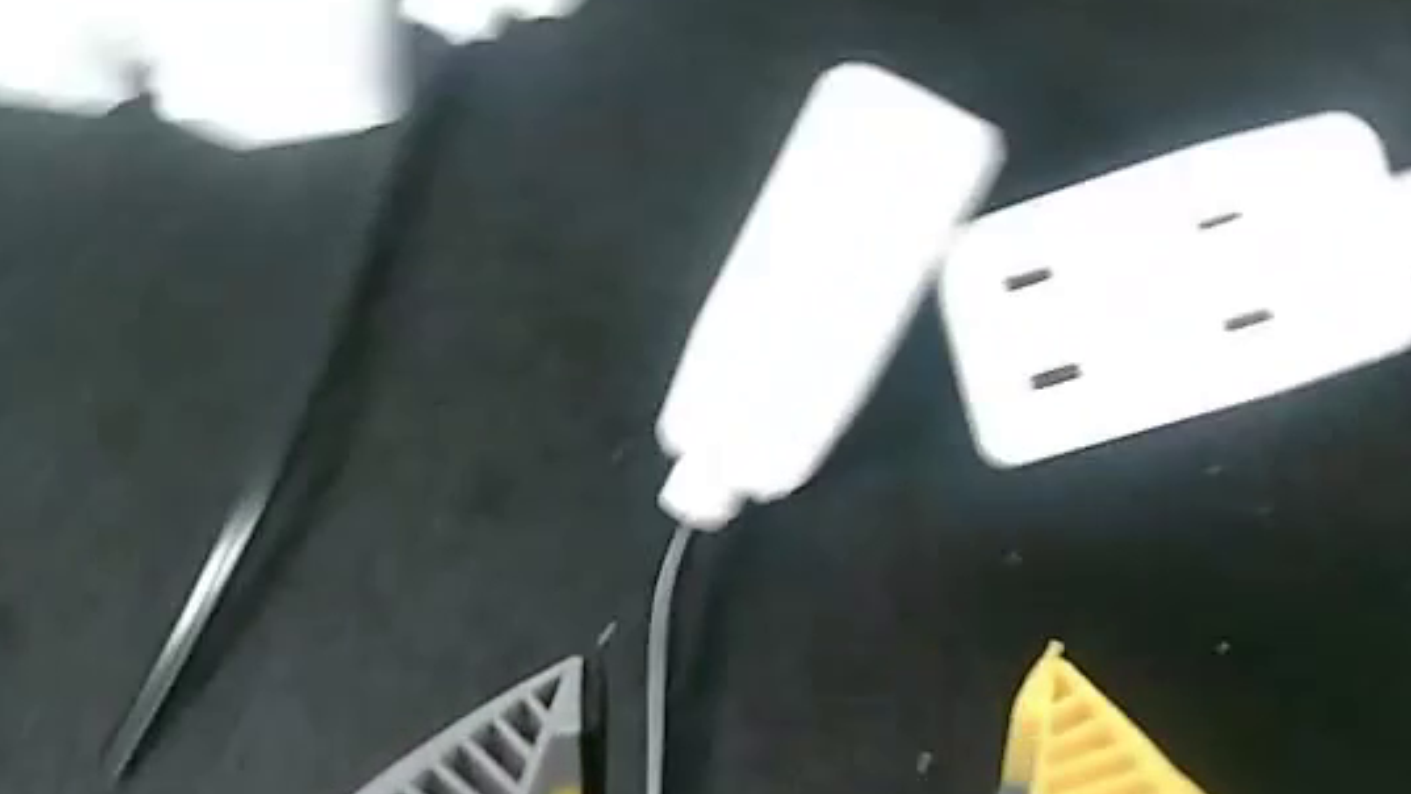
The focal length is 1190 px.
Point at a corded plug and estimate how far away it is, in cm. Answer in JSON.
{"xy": [831, 251], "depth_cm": 14.1}
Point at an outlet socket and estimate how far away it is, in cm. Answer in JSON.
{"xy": [1188, 287], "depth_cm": 13.6}
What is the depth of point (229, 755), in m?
0.190
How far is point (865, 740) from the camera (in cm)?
16.3
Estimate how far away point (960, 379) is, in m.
0.162
